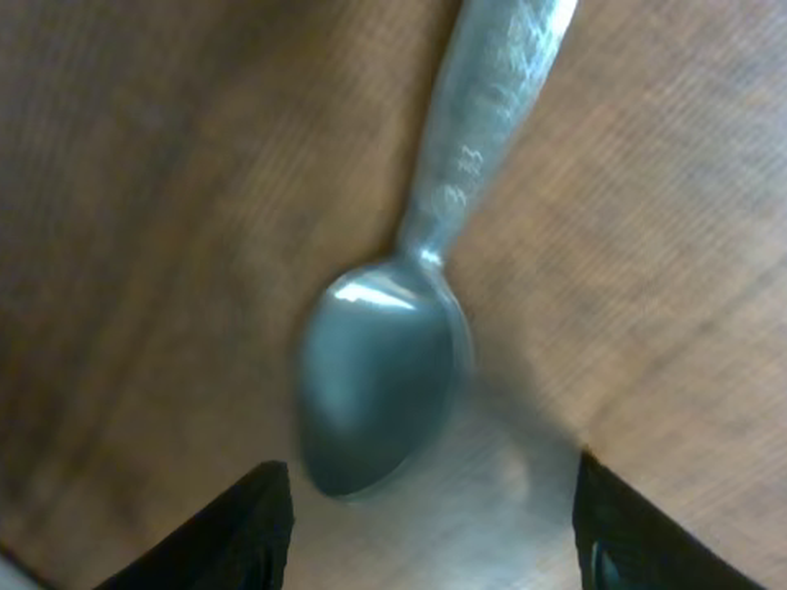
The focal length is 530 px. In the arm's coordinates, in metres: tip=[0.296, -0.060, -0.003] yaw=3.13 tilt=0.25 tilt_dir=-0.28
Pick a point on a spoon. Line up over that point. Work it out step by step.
Spoon: at (386, 353)
Where the gripper would land: (434, 463)
Error right in the picture ≈ -0.009 m
Error up in the picture ≈ 0.022 m
Picture right, in the arm's axes = (cos(yaw), sin(yaw)) = (cos(3.13), sin(3.13)) = (-1.000, 0.012)
Picture up, in the arm's axes = (-sin(yaw), cos(yaw)) = (-0.012, -1.000)
Move = error right × picture right + error up × picture up = -0.009 × (-1.000, 0.012) + 0.022 × (-0.012, -1.000) = (0.009, -0.022) m
Target = tip + move = (0.296, -0.060) + (0.009, -0.022) = (0.305, -0.082) m
Length of the move = √(0.009² + (-0.022)²) = 0.024 m
Lined up to begin with (within 0.02 m)? 0.024 ≥ 0.02, so no
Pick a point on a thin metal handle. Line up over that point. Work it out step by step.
Thin metal handle: at (509, 31)
Where the gripper would land: (434, 463)
Error right in the picture ≈ 0.010 m
Error up in the picture ≈ 0.074 m
Picture right, in the arm's axes = (cos(yaw), sin(yaw)) = (cos(3.13), sin(3.13)) = (-1.000, 0.012)
Picture up, in the arm's axes = (-sin(yaw), cos(yaw)) = (-0.012, -1.000)
Move = error right × picture right + error up × picture up = 0.010 × (-1.000, 0.012) + 0.074 × (-0.012, -1.000) = (-0.011, -0.074) m
Target = tip + move = (0.296, -0.060) + (-0.011, -0.074) = (0.285, -0.134) m
Length of the move = √((-0.011)² + (-0.074)²) = 0.075 m
Lined up to begin with (within 0.02 m)? 0.075 ≥ 0.02, so no
